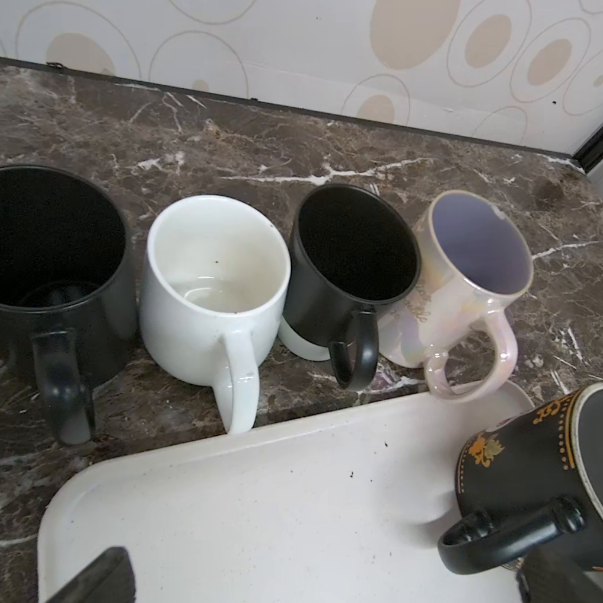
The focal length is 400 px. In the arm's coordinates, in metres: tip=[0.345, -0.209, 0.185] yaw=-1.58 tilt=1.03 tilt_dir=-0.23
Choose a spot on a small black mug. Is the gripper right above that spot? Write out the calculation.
Small black mug: at (353, 248)
Spot straight below the gripper: (226, 588)
Gap right in the picture ≈ 0.061 m
Gap up in the picture ≈ 0.212 m
Picture right, in the arm's axes = (cos(yaw), sin(yaw)) = (cos(-1.58), sin(-1.58)) = (-0.009, -1.000)
Picture up, in the arm's axes = (-sin(yaw), cos(yaw)) = (1.000, -0.009)
Move = gap right * picture right + gap up * picture up = 0.061 * (-0.009, -1.000) + 0.212 * (1.000, -0.009) = (0.211, -0.063) m
New position = tip + move = (0.345, -0.209) + (0.211, -0.063) = (0.556, -0.272) m
Distance to move = sqrt(0.211^2 + (-0.063)^2) = 0.220 m
Lined up (within 0.02 m)? 0.220 >= 0.02, so no
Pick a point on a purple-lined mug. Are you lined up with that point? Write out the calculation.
Purple-lined mug: at (484, 243)
Spot straight below the gripper: (226, 588)
Gap right in the picture ≈ 0.159 m
Gap up in the picture ≈ 0.219 m
Picture right, in the arm's axes = (cos(yaw), sin(yaw)) = (cos(-1.58), sin(-1.58)) = (-0.009, -1.000)
Picture up, in the arm's axes = (-sin(yaw), cos(yaw)) = (1.000, -0.009)
Move = gap right * picture right + gap up * picture up = 0.159 * (-0.009, -1.000) + 0.219 * (1.000, -0.009) = (0.218, -0.161) m
New position = tip + move = (0.345, -0.209) + (0.218, -0.161) = (0.563, -0.370) m
Distance to move = sqrt(0.218^2 + (-0.161)^2) = 0.271 m
Lined up (within 0.02 m)? 0.271 >= 0.02, so no
